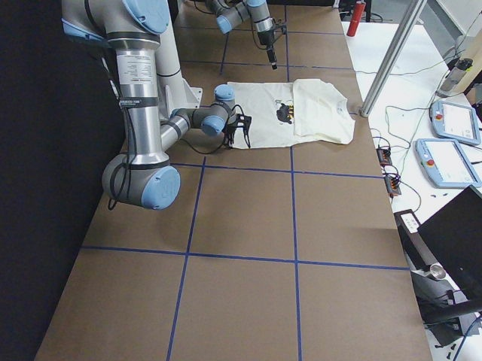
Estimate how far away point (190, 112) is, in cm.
102.7
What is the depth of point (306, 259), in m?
1.008
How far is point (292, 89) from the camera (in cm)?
155.2
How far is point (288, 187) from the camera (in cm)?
118.8
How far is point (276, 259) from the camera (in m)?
1.011
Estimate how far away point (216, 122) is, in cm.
97.7
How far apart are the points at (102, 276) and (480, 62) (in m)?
2.164
